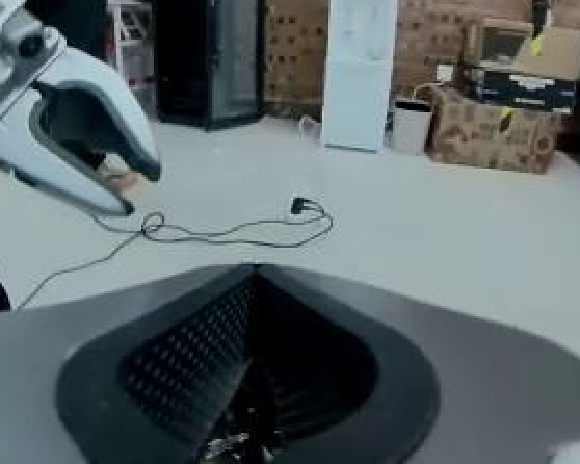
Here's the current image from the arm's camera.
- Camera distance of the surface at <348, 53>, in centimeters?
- 123.5 centimeters.
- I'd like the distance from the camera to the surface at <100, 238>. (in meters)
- 0.873 meters.
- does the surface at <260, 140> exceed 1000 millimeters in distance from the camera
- Yes.
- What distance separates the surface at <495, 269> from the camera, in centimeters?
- 87.4 centimeters.
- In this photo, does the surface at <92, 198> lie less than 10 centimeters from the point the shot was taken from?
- No.
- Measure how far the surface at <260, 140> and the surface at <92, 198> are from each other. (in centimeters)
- 149.2 centimeters.
